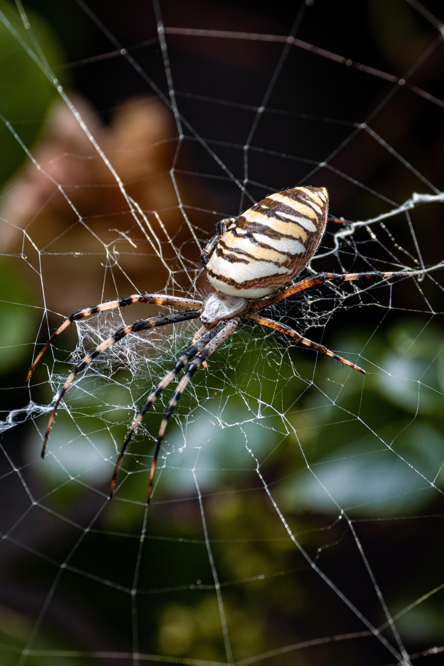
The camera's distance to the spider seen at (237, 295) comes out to 1.9 inches.
